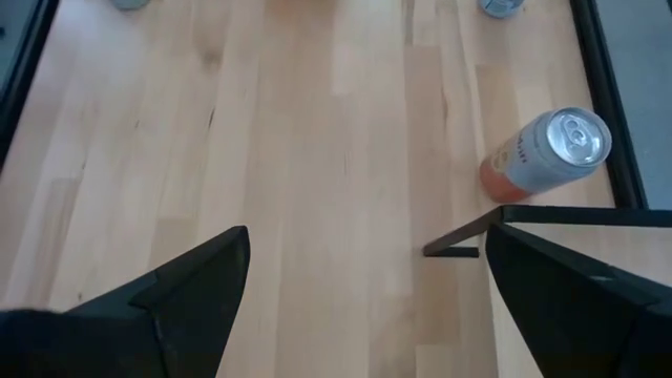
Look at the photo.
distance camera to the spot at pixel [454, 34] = 46.1cm
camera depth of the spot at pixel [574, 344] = 7.2cm
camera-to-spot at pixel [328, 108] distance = 42.2cm
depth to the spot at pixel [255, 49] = 44.6cm
